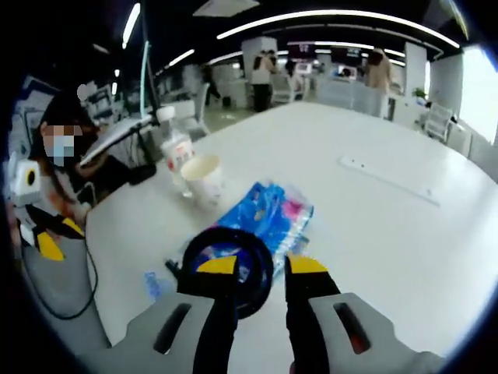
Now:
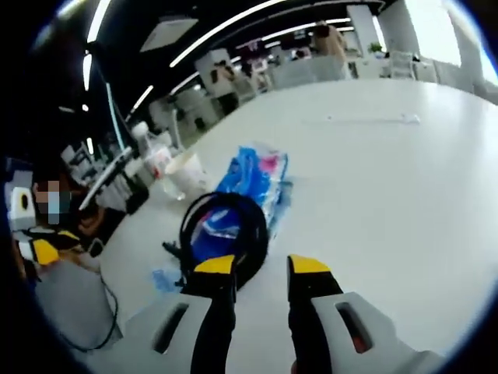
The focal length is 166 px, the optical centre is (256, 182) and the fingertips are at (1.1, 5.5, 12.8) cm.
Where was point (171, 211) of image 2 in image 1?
[176, 207]
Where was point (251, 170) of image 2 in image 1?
[274, 212]
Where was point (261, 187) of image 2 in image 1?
[278, 232]
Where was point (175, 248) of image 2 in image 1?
[176, 268]
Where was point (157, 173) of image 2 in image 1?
[172, 165]
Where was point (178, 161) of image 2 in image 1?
[198, 165]
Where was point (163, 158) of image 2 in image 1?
[182, 153]
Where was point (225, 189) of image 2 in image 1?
[240, 223]
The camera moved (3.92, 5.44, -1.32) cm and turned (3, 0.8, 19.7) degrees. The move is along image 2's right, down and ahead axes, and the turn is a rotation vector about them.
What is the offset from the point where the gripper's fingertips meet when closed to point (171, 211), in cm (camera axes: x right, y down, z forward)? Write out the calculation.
In image 1: (176, 207)
Lens distortion: small
With the camera's turn undone = (176, 207) rotated by (-3, -0.8, -19.7) degrees = (187, 243)
Parallax in y = 243 - 211 = 32 px
Pixels from centre = 243 - 182 = 61 px
Depth = (focal length × move down - pixels from centre × move ahead) / parallax = (166 × 5.44 - 61 × (-1.32)) / 32 = (903.04 - (-80.52)) / 32 = 983.56 / 32 = 30.7 cm
Right of the camera ≈ -17.6 cm
Down from the camera ≈ 6.0 cm
From the fingertips = (right, down, depth) - fingertips = (-17.6, 6.0, 30.7) - (1.1, 5.5, 12.8) = (-18.7, 0.5, 17.9) cm
Between the fingers? no
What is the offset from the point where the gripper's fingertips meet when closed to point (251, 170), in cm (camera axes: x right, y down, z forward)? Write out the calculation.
In image 1: (274, 212)
Lens distortion: small
With the camera's turn undone = (274, 212) rotated by (-3, -0.8, -19.7) degrees = (282, 213)
Parallax in y = 213 - 170 = 43 px
Pixels from centre = 213 - 182 = 31 px
Depth = (focal length × move down - pixels from centre × move ahead) / parallax = (166 × 5.44 - 31 × (-1.32)) / 43 = (903.04 - (-40.92)) / 43 = 943.96 / 43 = 22.0 cm
Right of the camera = (x - centre x) × depth / focal length = (251 - 256) × 22.0 / 166 = -0.7 cm
Down from the camera = (y - centre y) × depth / focal length = (170 - 182) × 22.0 / 166 = -1.6 cm
From the fingertips = (right, down, depth) - fingertips = (-0.7, -1.6, 22.0) - (1.1, 5.5, 12.8) = (-1.8, -7.1, 9.2) cm
Between the fingers? no
